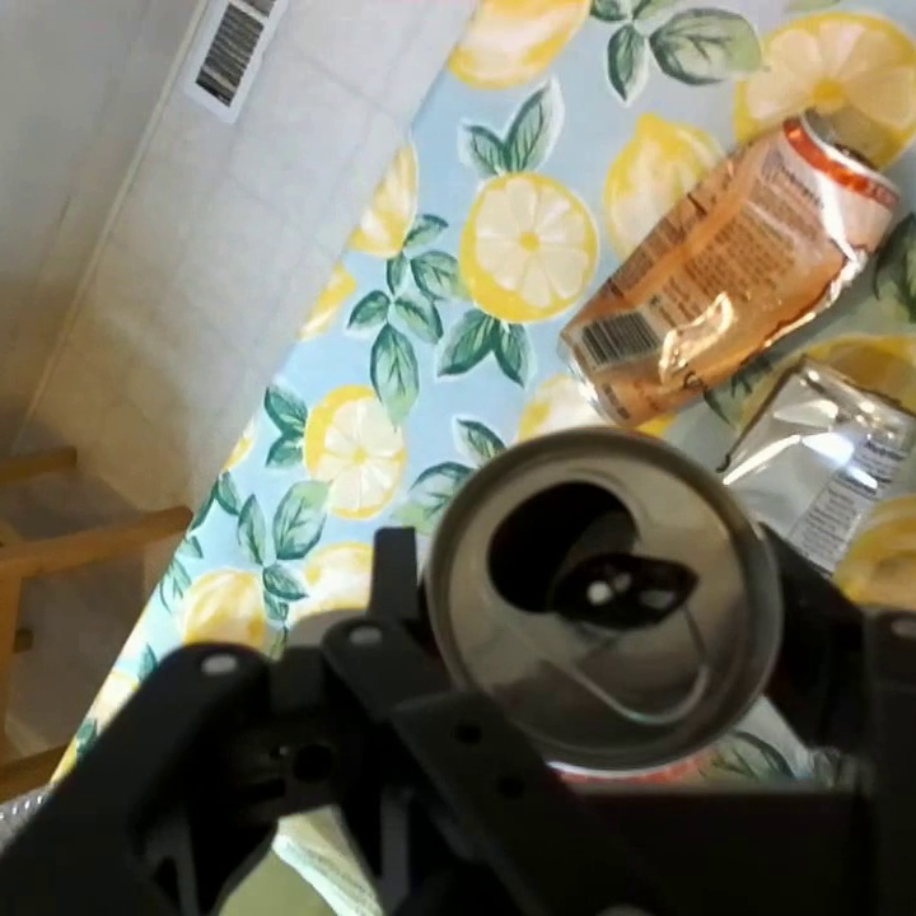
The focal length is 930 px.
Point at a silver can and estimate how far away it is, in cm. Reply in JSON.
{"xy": [602, 580], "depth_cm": 13.8}
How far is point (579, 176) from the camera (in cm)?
45.6
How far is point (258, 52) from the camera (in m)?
1.46
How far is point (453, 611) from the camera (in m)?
0.14
